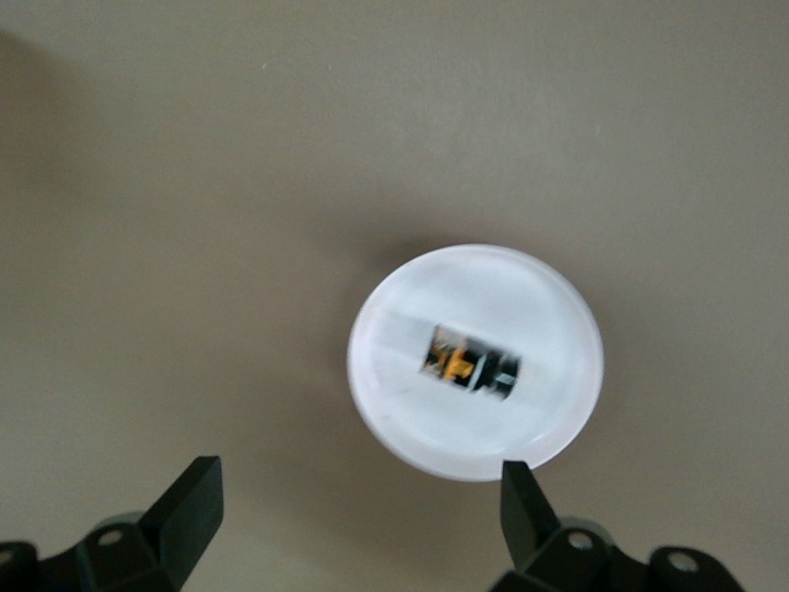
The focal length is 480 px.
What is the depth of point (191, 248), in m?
0.386
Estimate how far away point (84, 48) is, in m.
0.365
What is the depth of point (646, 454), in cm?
36.3
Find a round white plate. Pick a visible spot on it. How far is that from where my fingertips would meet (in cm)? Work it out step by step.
Where the fingertips would meet: at (366, 471), depth ≈ 16.4 cm
Round white plate: at (497, 299), depth ≈ 34.7 cm
Ahead = object depth - fingertip depth = 34.7 - 16.4 = 18.3 cm
Right of the fingertips ≈ 8.3 cm
Down from the fingertips ≈ -5.9 cm
Distance = sqrt(ahead^2 + right^2 + down^2) = sqrt(18.3^2 + 8.3^2 + (-5.9)^2) = 20.9 cm
